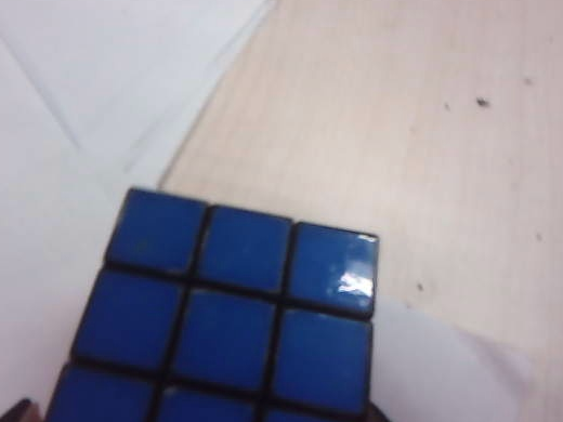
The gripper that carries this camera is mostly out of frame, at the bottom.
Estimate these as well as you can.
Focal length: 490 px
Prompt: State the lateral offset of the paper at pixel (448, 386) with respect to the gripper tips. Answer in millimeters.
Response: With respect to the gripper tips, the lateral displacement of the paper at pixel (448, 386) is 70 millimeters right.

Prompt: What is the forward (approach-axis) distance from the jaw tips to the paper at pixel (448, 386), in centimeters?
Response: Depth-wise, along the approach, the paper at pixel (448, 386) lies in front of the fingers by 4.0 centimeters.

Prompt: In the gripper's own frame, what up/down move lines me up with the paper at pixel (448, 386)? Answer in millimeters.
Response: The up/down offset of the paper at pixel (448, 386) from the tool axis, in the gripper's frame, is 39 millimeters down.

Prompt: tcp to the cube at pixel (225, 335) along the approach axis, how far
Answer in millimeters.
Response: The approach-axis offset between the TCP and the cube at pixel (225, 335) is 6 millimeters.

